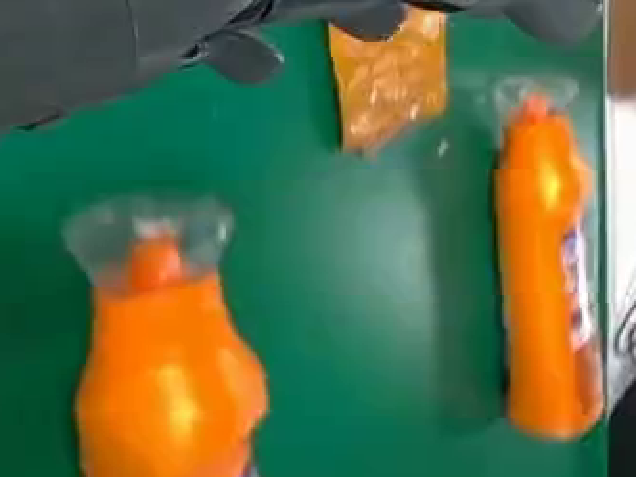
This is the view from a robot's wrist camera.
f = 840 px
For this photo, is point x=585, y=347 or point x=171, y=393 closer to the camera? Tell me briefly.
Going with point x=171, y=393.
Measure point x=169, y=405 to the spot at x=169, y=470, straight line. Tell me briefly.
Somewhere around 2.5 cm.
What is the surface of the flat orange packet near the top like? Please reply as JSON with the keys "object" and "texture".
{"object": "flat orange packet", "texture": "shiny and crinkled"}
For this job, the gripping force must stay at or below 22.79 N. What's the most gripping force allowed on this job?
The gripping force may be at most 22.79 N.
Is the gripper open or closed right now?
I can't tell for certain, because only part of the dark gripper shows along the top edge.
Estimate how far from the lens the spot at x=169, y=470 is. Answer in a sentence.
It's about 32.3 cm away.
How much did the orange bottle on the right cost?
Can't tell from the photo.
